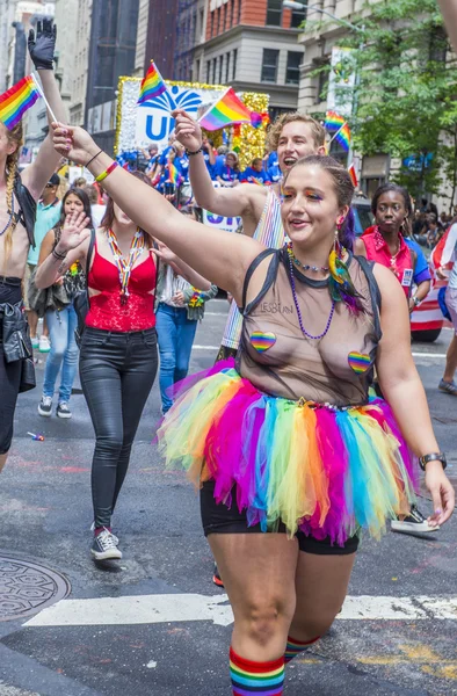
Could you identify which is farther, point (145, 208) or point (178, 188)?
point (178, 188)

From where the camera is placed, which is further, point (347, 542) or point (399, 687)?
point (399, 687)

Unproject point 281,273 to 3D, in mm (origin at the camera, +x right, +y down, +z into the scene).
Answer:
(176, -249, 3547)

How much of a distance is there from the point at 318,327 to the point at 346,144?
1200cm

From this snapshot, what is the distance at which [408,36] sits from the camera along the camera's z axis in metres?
32.5

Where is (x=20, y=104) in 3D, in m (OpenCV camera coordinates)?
(-0.98, -1.14, 5.01)

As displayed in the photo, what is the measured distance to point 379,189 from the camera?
7.35 m

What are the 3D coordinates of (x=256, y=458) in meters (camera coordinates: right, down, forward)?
(0.09, 0.34, 3.31)

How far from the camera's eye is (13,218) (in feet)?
16.3

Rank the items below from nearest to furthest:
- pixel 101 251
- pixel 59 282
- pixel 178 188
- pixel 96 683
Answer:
pixel 96 683, pixel 101 251, pixel 59 282, pixel 178 188

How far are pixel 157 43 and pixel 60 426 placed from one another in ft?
192

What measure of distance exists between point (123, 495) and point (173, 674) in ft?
9.12

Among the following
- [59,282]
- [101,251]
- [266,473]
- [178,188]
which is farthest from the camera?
[178,188]

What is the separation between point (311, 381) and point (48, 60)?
178 cm

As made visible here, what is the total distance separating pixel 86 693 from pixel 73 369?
571cm

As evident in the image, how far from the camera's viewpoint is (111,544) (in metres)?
5.46

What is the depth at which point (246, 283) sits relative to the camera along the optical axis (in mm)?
3549

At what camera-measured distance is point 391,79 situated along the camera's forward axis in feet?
102

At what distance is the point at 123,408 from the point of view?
19.0ft

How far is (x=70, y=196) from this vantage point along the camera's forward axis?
25.0 feet

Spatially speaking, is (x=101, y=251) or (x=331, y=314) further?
(x=101, y=251)

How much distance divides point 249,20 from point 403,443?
61.5 metres

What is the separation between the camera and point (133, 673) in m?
4.16
